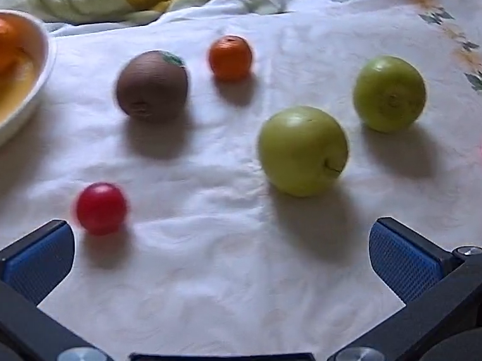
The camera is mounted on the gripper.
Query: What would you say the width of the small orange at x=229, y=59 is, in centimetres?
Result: 3.3 centimetres.
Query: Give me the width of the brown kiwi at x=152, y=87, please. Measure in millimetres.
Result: 49 millimetres.
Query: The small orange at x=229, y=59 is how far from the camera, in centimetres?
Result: 34.7 centimetres.
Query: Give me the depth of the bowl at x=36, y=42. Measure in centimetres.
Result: 37.0 centimetres.
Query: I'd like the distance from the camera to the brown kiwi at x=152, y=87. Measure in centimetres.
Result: 30.9 centimetres.
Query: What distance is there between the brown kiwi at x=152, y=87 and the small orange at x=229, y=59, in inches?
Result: 2.7 inches.
